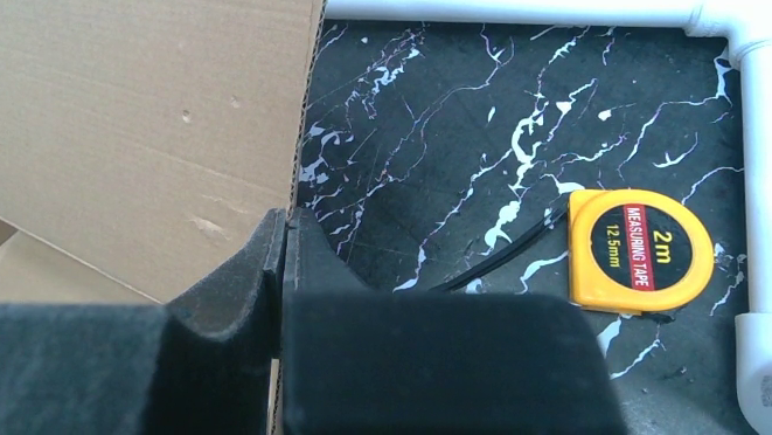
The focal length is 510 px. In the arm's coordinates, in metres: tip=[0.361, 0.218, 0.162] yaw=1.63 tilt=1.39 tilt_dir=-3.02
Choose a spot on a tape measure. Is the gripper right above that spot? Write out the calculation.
Tape measure: at (639, 236)
Spot straight below the gripper: (382, 317)
Gap right in the image ≈ 0.125 m
Gap up in the image ≈ 0.022 m
Image right, in the arm's axes = (cos(yaw), sin(yaw)) = (cos(1.63), sin(1.63)) = (-0.059, 0.998)
Image up, in the arm's axes = (-sin(yaw), cos(yaw)) = (-0.998, -0.059)
Move = gap right × image right + gap up × image up = 0.125 × (-0.059, 0.998) + 0.022 × (-0.998, -0.059) = (-0.029, 0.123) m
Goal = tip + move = (0.361, 0.218) + (-0.029, 0.123) = (0.332, 0.341) m
Length of the move = √((-0.029)² + 0.123²) = 0.126 m
Lined up (within 0.02 m)? 0.126 ≥ 0.02, so no
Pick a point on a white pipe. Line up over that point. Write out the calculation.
White pipe: at (649, 2)
Spot straight below the gripper: (382, 317)
Gap right in the image ≈ 0.164 m
Gap up in the image ≈ 0.146 m
Image right, in the arm's axes = (cos(yaw), sin(yaw)) = (cos(1.63), sin(1.63)) = (-0.059, 0.998)
Image up, in the arm's axes = (-sin(yaw), cos(yaw)) = (-0.998, -0.059)
Move = gap right × image right + gap up × image up = 0.164 × (-0.059, 0.998) + 0.146 × (-0.998, -0.059) = (-0.155, 0.155) m
Goal = tip + move = (0.361, 0.218) + (-0.155, 0.155) = (0.206, 0.373) m
Length of the move = √((-0.155)² + 0.155²) = 0.219 m
Lined up before moving (within 0.02 m)? 0.219 ≥ 0.02, so no
